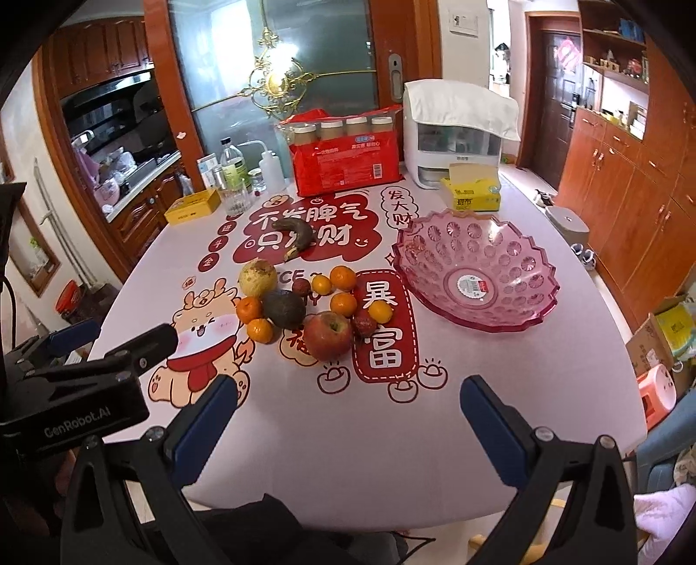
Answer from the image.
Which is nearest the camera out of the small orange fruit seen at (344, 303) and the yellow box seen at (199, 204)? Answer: The small orange fruit.
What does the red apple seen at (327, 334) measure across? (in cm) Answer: Roughly 6.6 centimetres.
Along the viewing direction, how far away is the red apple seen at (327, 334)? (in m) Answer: Roughly 0.332 metres.
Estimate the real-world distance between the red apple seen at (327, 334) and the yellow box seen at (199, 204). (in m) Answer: Roughly 0.640 metres.
